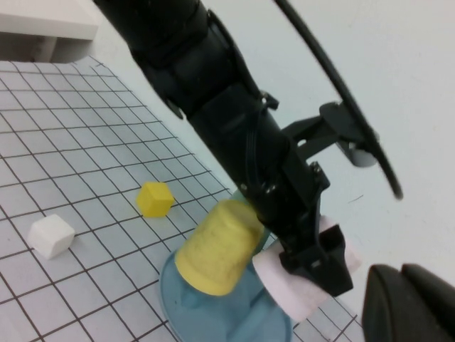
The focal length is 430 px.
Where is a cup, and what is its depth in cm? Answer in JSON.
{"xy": [288, 288], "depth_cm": 35.8}
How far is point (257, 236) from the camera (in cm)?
39.2
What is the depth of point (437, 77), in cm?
46.5
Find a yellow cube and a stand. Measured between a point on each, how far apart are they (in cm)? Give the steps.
Yellow cube: pixel (155, 199), depth: about 51.7 cm
Stand: pixel (183, 303), depth: about 44.7 cm
Offset in the image plane: about 11.2 cm
Depth offset = 51.7 - 44.7 = 7.0 cm
Straight-line distance = sqrt(offset in the image plane^2 + depth offset^2) = sqrt(11.2^2 + 7.0^2) = 13.2 cm
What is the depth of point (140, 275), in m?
0.462
